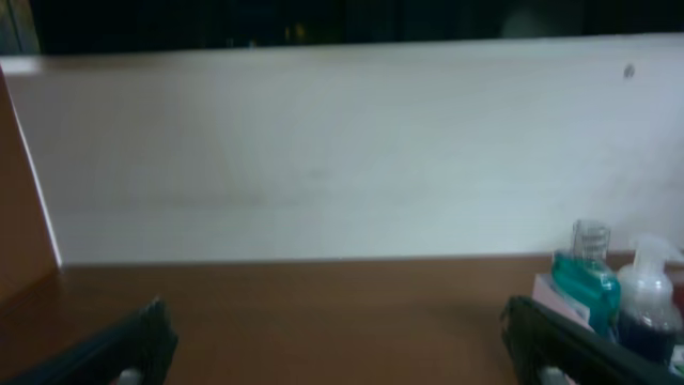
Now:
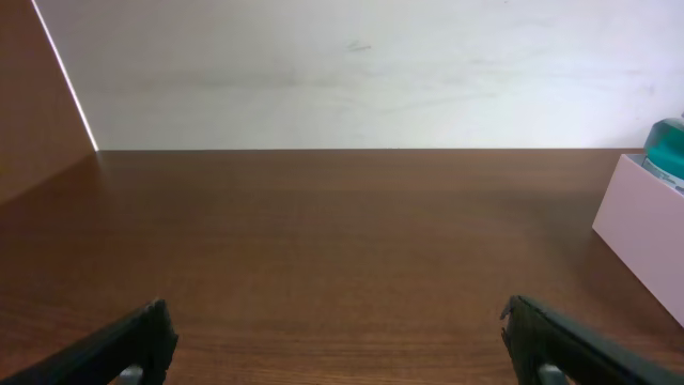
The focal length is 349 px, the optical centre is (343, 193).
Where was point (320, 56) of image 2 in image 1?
[283, 180]
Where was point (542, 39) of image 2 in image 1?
[469, 167]
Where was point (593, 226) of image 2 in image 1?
hidden
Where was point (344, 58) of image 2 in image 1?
[305, 182]
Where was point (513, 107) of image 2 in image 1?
[453, 221]
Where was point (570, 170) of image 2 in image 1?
[505, 278]
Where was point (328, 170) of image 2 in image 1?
[291, 284]
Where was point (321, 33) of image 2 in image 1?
[284, 162]
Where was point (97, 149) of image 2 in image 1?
[61, 264]
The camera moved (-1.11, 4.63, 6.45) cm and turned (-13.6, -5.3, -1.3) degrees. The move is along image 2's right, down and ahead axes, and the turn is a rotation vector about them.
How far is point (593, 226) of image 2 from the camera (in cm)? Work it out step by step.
Match in image 1: hidden, so can't triangulate
Depth by eye ~ 38.8 cm
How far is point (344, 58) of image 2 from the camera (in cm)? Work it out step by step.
Match in image 1: (305, 182)
Lens distortion: small
Corrected for the turn = (305, 182) rotated by (13.6, 5.3, 1.3) degrees = (338, 97)
Disparity in y = 97 - 58 = 39 px
Pixels from centre = 97 - 193 = -96 px
Depth = (focal length * move down - pixels from centre * move ahead) / disparity = (349 * 4.63 - (-96) * 6.45) / 39 = (1615.87 - (-619.2)) / 39 = 2235.07 / 39 = 57.3 cm
